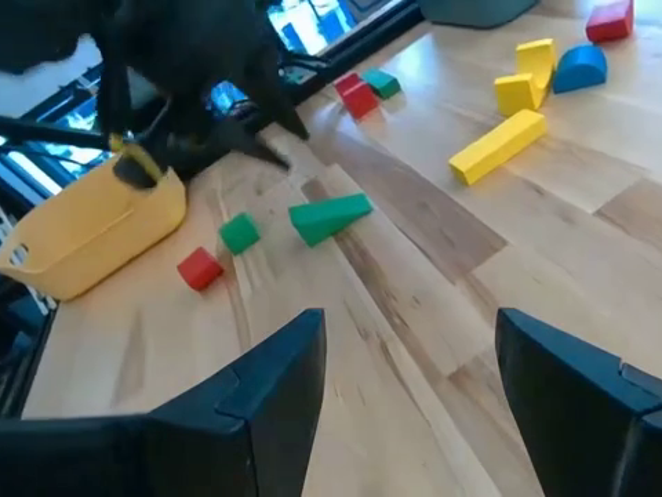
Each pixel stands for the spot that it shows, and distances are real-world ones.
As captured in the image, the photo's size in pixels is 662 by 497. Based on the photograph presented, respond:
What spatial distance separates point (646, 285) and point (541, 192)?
0.095 meters

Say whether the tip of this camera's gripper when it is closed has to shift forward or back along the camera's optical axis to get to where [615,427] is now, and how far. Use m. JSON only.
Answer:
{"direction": "back", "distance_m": 0.049}

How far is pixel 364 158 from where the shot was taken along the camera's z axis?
1.405 ft

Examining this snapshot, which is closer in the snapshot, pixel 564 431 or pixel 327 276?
pixel 564 431

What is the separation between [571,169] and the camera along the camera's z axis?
27.8 centimetres

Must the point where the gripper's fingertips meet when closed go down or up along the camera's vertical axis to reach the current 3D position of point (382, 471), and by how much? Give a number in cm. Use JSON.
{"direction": "down", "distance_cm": 8.5}

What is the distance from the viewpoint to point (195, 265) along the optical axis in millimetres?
405

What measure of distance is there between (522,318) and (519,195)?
212 millimetres

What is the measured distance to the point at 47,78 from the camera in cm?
267.2

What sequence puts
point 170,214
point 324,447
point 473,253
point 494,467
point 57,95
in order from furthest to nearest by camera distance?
point 57,95
point 170,214
point 473,253
point 324,447
point 494,467

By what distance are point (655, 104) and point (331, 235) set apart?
247 millimetres

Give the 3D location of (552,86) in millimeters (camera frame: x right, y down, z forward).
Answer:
(180, -132, 349)

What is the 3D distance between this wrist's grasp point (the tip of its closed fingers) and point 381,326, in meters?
0.166

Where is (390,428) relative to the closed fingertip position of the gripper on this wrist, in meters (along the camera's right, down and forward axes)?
(0.009, 0.070, 0.113)

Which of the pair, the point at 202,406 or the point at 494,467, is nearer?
the point at 202,406

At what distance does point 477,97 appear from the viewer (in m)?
0.403

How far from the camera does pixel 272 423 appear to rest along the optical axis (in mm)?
69

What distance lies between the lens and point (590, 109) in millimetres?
309

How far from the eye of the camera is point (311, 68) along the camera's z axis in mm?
648

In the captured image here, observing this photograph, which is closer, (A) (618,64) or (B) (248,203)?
(A) (618,64)

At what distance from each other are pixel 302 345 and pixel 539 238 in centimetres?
21.3

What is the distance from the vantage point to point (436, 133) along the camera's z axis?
1.297 ft

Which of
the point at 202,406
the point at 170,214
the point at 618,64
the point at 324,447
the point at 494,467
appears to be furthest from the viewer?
the point at 170,214

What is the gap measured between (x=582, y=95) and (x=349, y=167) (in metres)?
0.206

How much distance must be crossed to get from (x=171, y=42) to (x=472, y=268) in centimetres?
22.1

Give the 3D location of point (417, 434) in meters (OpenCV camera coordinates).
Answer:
(0.041, 0.088, 0.211)

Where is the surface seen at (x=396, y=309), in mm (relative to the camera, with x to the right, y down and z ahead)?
(41, 37, 274)
